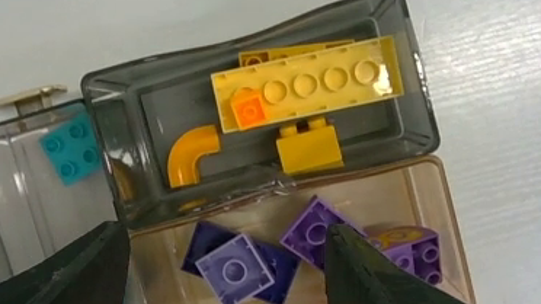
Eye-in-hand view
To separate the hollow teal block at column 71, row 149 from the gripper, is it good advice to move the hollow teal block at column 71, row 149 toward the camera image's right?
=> No
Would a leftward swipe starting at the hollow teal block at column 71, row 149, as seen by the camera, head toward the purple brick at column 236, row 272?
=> No
